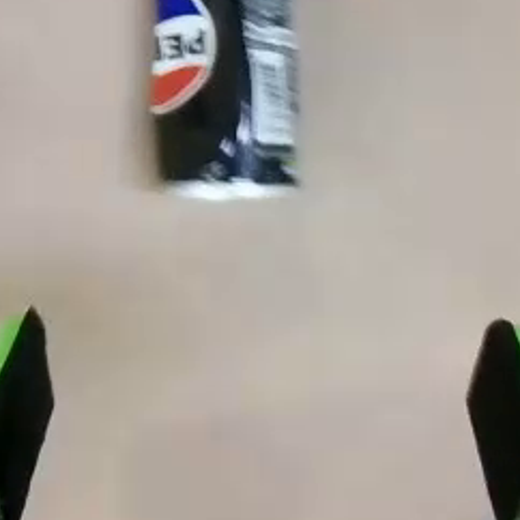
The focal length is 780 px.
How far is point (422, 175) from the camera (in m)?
0.331
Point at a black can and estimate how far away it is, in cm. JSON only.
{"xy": [222, 76], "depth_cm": 26.2}
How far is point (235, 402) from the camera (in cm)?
29.8
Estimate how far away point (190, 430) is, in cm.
29.2
